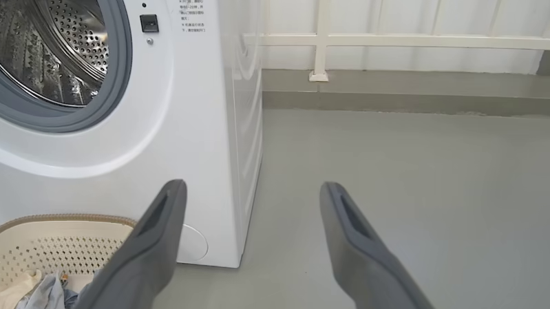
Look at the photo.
front-most of the spot at pixel x=385, y=89, the spot at pixel x=487, y=171 ... the spot at pixel x=487, y=171
camera range to the spot at pixel x=484, y=295 ... 61.4 cm
depth to the spot at pixel x=280, y=174 ... 91.0 cm
viewer distance to the spot at pixel x=93, y=63 ... 69.1 cm
measured distance the spot at pixel x=487, y=171 to the spot at pixel x=280, y=174 ... 52.8 cm
camera-to-spot at pixel x=378, y=193 distance ... 84.7 cm
